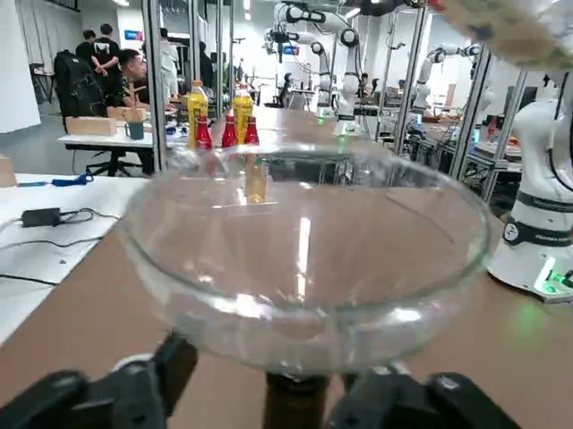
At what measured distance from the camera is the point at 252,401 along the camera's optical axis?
464 mm

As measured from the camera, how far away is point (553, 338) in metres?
0.619

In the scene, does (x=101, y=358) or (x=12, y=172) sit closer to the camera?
(x=101, y=358)

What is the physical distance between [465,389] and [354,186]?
9.9 cm

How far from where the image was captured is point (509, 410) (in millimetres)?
475

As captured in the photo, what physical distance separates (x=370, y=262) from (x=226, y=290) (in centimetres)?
6.2

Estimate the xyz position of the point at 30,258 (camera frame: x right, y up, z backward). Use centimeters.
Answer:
(-56.4, -8.6, -75.5)

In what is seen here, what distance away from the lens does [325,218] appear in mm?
170

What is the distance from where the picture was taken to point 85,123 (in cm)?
200.6

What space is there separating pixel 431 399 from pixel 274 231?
0.100m

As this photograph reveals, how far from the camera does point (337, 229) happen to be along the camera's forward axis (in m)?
0.165

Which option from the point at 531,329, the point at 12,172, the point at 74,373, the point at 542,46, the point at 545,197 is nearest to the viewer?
the point at 74,373

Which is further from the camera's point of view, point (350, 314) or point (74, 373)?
point (74, 373)

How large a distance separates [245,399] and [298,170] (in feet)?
1.309

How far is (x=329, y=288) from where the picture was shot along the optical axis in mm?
155

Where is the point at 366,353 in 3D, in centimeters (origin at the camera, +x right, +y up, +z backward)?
(2.0, -3.4, -8.6)

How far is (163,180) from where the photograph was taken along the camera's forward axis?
0.129 m
